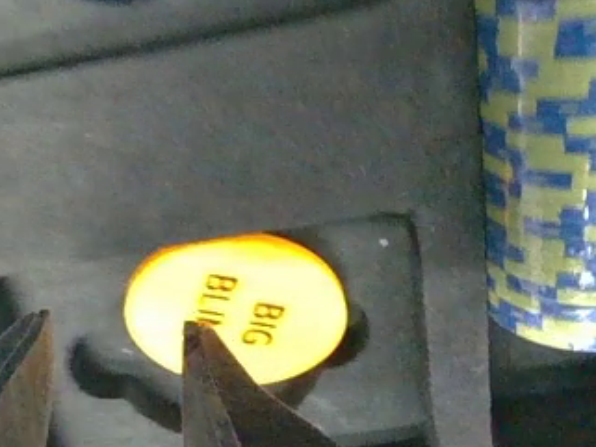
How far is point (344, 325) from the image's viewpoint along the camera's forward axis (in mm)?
185

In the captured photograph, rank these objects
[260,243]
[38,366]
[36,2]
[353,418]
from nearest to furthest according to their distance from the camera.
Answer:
1. [38,366]
2. [36,2]
3. [260,243]
4. [353,418]

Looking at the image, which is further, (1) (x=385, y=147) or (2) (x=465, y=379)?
(2) (x=465, y=379)

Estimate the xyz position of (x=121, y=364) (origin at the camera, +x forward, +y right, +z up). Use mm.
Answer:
(193, -43, -35)

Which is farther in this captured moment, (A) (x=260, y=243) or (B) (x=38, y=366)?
(A) (x=260, y=243)

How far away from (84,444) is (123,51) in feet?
0.33

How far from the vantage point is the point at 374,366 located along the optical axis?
19.2 centimetres

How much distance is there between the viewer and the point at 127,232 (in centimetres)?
15.9

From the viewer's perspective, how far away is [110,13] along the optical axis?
0.15 m

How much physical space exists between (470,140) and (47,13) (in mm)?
84

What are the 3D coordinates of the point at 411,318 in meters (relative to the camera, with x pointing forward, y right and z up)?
(0.185, 0.024, -0.021)

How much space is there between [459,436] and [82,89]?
4.42 inches

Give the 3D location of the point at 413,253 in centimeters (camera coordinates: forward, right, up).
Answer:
(17.4, 2.3, -0.6)

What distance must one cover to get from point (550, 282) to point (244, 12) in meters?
0.08

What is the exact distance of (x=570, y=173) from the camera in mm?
147

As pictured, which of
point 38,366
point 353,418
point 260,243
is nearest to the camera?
point 38,366

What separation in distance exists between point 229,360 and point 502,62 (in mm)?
70

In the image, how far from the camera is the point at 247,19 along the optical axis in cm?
15.5

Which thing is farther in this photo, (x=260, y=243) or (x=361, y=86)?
(x=260, y=243)

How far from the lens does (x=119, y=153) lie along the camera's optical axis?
0.498 feet

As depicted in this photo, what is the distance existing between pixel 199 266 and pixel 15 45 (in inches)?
2.38

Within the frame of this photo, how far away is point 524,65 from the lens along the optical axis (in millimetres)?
143

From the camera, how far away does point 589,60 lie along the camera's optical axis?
0.453 feet
